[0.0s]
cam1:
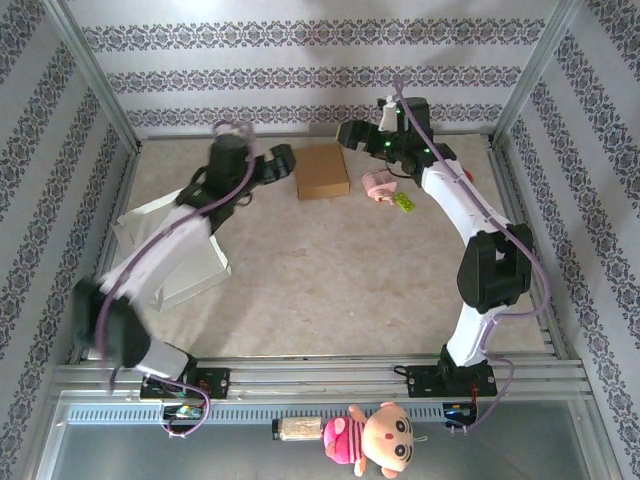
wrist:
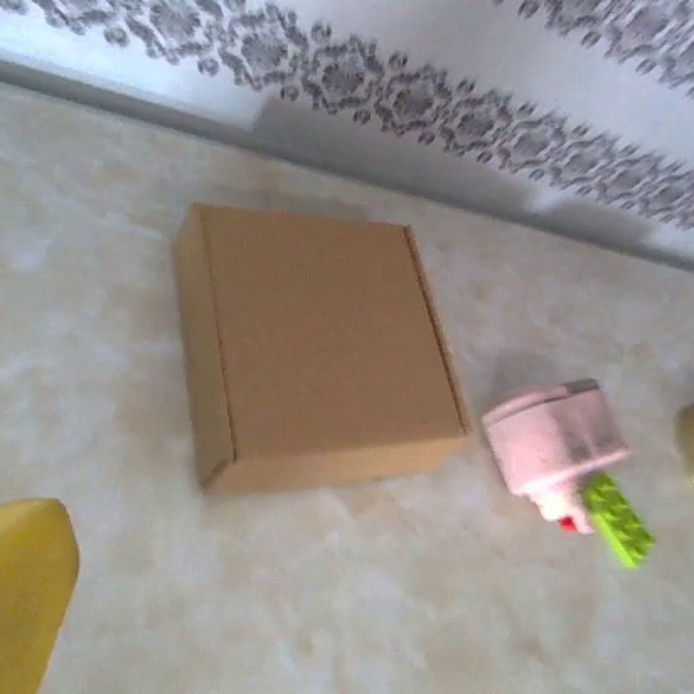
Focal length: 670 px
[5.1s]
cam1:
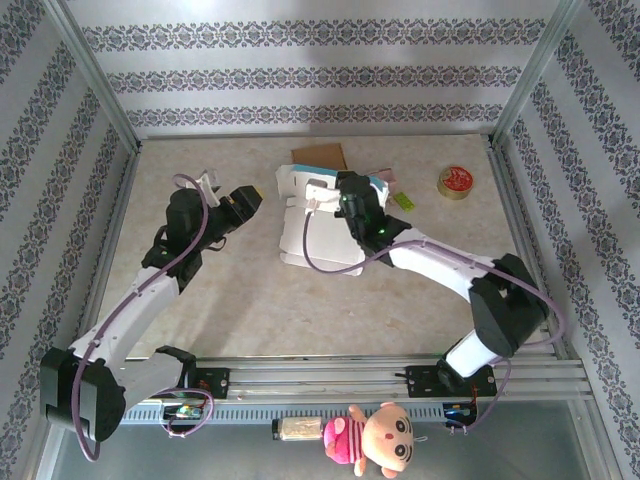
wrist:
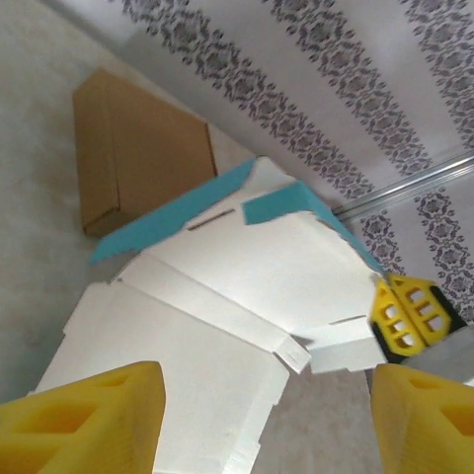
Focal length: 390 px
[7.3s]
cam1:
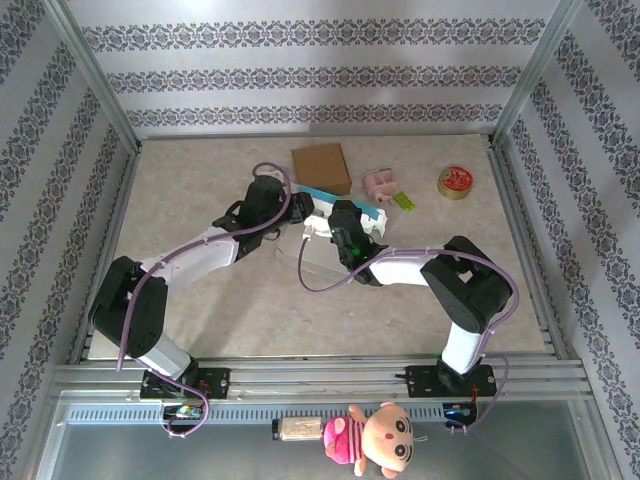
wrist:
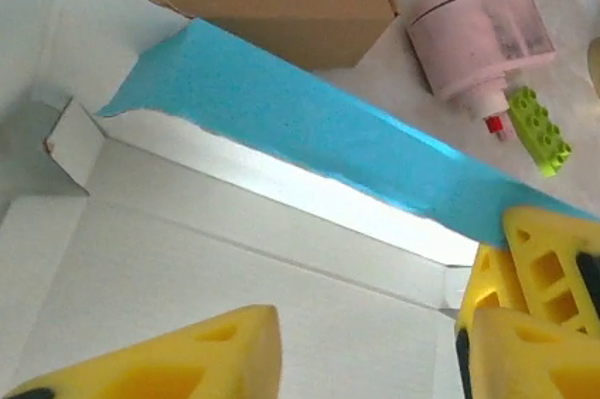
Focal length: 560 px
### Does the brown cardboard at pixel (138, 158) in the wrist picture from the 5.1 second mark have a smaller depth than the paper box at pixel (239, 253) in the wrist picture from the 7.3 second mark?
No.

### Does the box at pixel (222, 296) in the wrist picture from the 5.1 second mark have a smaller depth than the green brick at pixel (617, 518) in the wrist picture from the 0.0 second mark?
Yes.

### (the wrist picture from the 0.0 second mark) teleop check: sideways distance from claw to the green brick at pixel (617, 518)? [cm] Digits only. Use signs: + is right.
15.7

